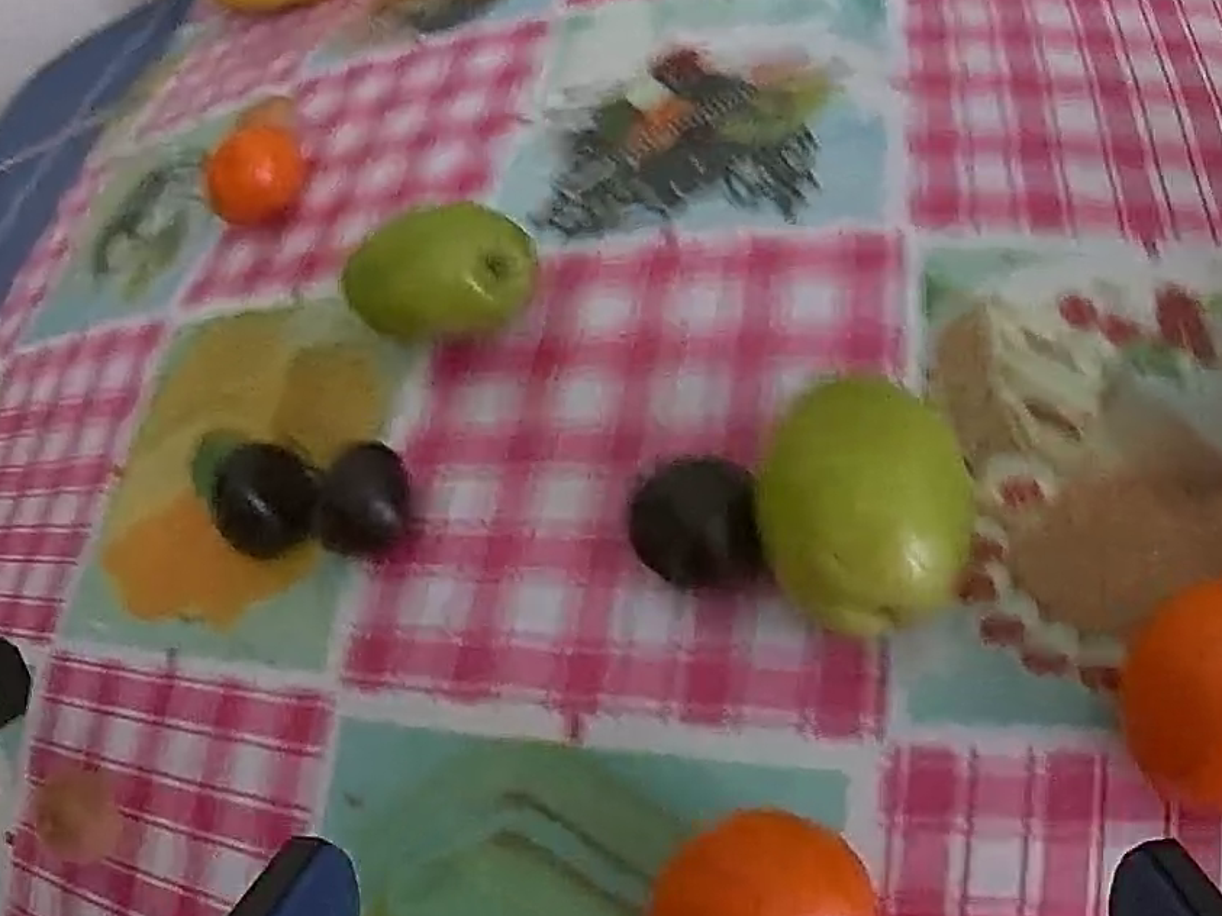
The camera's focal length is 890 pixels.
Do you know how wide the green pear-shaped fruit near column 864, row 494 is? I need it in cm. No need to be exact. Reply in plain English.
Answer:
The width across the green pear-shaped fruit near column 864, row 494 works out to 4 centimeters.
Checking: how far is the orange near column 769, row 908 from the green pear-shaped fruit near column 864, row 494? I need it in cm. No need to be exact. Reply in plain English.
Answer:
distance from the orange near column 769, row 908 to the green pear-shaped fruit near column 864, row 494 is roughly 7 centimeters
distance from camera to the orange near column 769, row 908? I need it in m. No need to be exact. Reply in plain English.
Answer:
The orange near column 769, row 908 lies at roughly 0.13 meters from the camera.
